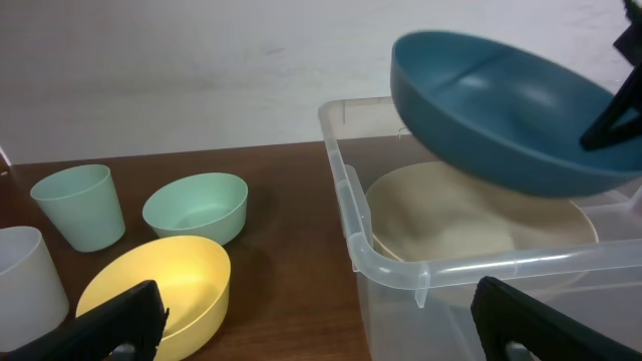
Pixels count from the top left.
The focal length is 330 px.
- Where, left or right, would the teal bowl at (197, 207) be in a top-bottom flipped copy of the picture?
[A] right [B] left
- B
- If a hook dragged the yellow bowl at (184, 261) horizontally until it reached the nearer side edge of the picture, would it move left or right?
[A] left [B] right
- A
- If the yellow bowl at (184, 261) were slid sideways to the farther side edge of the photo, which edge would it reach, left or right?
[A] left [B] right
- B
